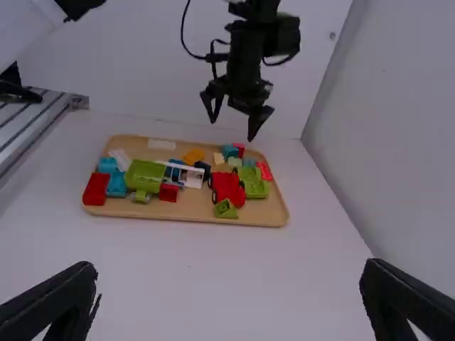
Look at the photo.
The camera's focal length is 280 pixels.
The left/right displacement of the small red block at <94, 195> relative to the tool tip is 22.8 centimeters to the left.
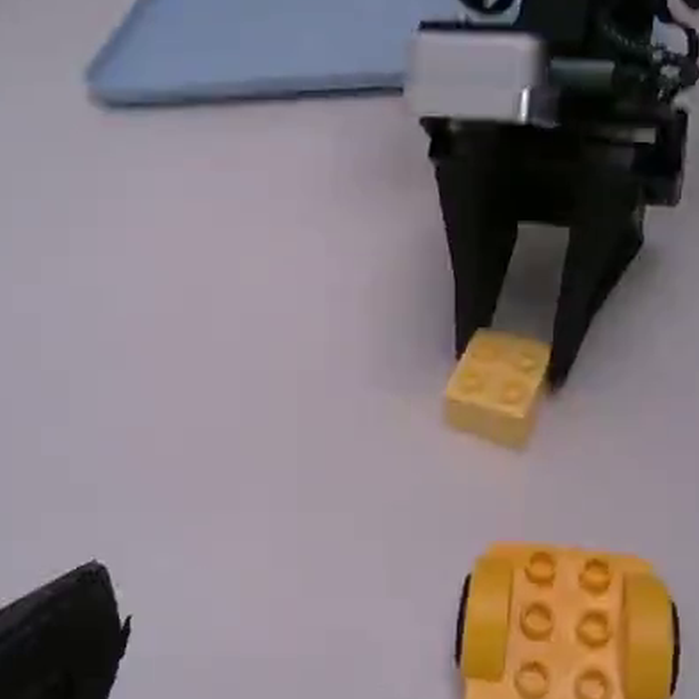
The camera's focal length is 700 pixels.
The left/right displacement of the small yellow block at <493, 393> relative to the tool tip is 1.4 centimeters to the right.
